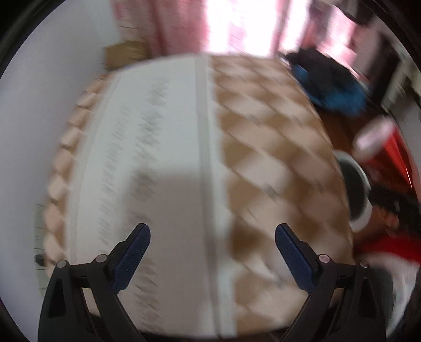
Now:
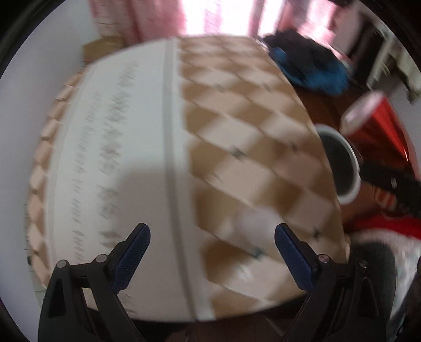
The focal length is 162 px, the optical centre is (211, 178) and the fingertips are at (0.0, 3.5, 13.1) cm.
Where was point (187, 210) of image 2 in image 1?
[222, 242]
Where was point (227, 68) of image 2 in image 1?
[259, 96]
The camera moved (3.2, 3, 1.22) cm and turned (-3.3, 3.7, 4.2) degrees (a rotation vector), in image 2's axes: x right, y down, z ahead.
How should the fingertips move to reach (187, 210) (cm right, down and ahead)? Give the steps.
Same point in image 1: (222, 242)
Lens distortion: small
With the camera's turn undone = (222, 242) rotated by (3.3, -3.7, -4.2) degrees = (216, 231)
Shift in x = 216 - 187 = 29 px
Pixels from centre = 216 - 211 = 5 px
Depth = (focal length * move right - pixels from centre * move ahead) / shift = (162 * 3.2 - 5 * 1.22) / 29 = (518.4 - 6.1) / 29 = 512.3 / 29 = 17.7 cm
Right of the camera = (x - centre x) * depth / focal length = (187 - 211) * 17.7 / 162 = -2.6 cm
Down from the camera = (y - centre y) * depth / focal length = (210 - 178) * 17.7 / 162 = 3.5 cm
Offset = (right, down, depth) - fingertips = (-2.6, 3.5, 17.7) - (0.0, 3.5, 13.1) = (-2.6, 0.0, 4.6) cm
Between the fingers? no
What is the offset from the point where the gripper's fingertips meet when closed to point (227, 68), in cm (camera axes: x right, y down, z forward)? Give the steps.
Same point in image 1: (259, 96)
Lens distortion: too large to triangulate
Depth ≈ 24.0 cm
Right of the camera ≈ 2.8 cm
Down from the camera ≈ -19.7 cm
Offset = (right, down, depth) - fingertips = (2.8, -19.7, 24.0) - (0.0, 3.5, 13.1) = (2.8, -23.2, 10.9) cm
Between the fingers? no
